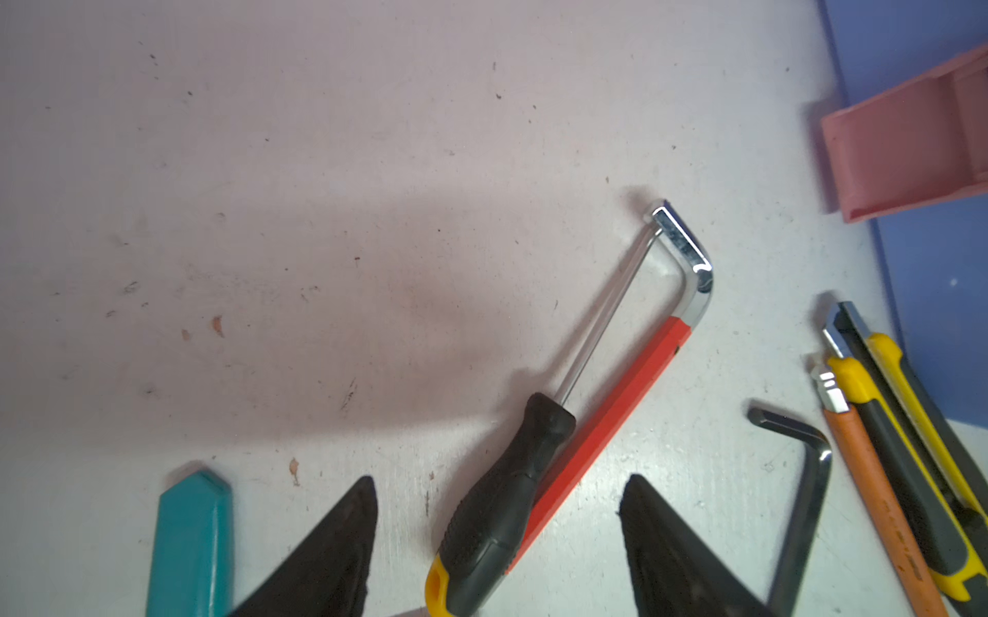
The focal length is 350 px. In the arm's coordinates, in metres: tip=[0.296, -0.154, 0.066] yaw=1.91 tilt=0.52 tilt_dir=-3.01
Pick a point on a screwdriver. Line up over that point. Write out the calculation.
Screwdriver: at (485, 532)
Spot straight below the gripper: (478, 432)
Gap right in the image ≈ 0.000 m
Gap up in the image ≈ -0.028 m
Image right, in the arm's axes = (cos(yaw), sin(yaw)) = (cos(1.91), sin(1.91)) = (-0.333, 0.943)
Image up, in the arm's axes = (-sin(yaw), cos(yaw)) = (-0.943, -0.333)
Move = gap right × image right + gap up × image up = 0.000 × (-0.333, 0.943) + (-0.028) × (-0.943, -0.333) = (0.026, 0.009) m
Goal = tip + move = (0.296, -0.154) + (0.026, 0.009) = (0.322, -0.145) m
Length of the move = √(0.026² + 0.009²) = 0.028 m
Lined up already (within 0.02 m)? 0.028 ≥ 0.02, so no
